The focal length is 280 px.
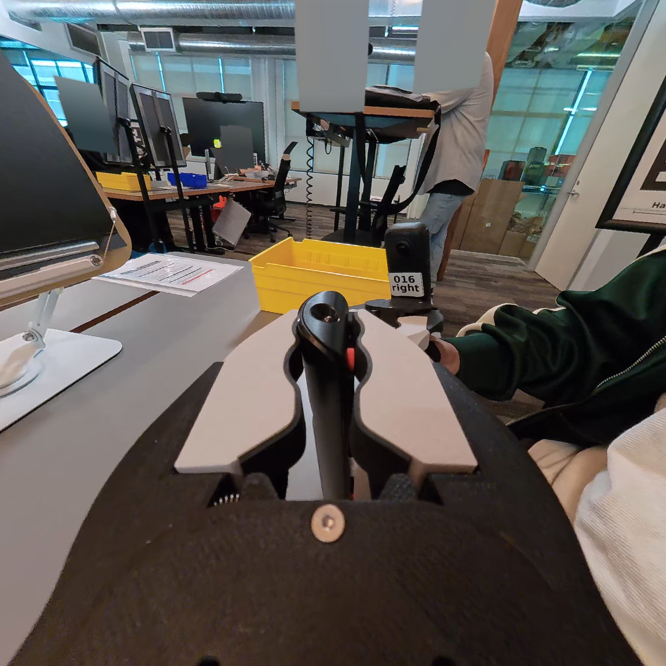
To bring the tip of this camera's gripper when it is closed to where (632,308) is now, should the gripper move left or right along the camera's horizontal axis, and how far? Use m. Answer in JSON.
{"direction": "right", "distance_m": 0.342}

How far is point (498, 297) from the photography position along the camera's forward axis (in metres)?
2.667

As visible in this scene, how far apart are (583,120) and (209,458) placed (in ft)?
17.768

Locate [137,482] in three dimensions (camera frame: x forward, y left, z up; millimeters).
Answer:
(60, 42, -32)

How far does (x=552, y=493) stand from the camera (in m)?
0.058

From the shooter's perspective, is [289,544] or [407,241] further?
[407,241]

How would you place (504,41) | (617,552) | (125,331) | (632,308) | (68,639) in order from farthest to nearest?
1. (504,41)
2. (125,331)
3. (632,308)
4. (617,552)
5. (68,639)

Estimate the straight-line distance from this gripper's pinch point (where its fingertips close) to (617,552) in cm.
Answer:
28.8

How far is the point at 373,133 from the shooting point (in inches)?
76.49

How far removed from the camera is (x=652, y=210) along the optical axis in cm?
65.5

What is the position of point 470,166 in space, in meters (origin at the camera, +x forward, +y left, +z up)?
(1.796, -0.882, 1.069)

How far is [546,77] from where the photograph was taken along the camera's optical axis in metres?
3.988

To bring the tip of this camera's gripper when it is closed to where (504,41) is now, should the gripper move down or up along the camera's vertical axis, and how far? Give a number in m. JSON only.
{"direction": "up", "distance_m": 2.056}

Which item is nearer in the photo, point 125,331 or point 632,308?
point 632,308

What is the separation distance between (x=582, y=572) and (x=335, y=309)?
9.7cm

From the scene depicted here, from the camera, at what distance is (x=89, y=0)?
13.469 ft

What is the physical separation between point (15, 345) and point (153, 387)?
0.766 feet

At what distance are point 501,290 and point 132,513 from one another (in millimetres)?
3359

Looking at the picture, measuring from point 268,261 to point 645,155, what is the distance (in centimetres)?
88.9

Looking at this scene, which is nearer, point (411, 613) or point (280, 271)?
point (411, 613)

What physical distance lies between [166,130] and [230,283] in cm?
125.5

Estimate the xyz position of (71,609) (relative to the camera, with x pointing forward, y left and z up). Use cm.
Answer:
(4.3, 4.1, -4.3)

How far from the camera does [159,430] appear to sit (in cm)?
7.1

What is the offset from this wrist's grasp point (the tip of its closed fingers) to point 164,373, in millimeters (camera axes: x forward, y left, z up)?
(234, 227, -64)

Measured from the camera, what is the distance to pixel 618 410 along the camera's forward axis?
0.306m

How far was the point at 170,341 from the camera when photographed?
1.445 ft

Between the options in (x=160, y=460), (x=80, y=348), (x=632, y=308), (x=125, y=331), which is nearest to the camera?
(x=160, y=460)
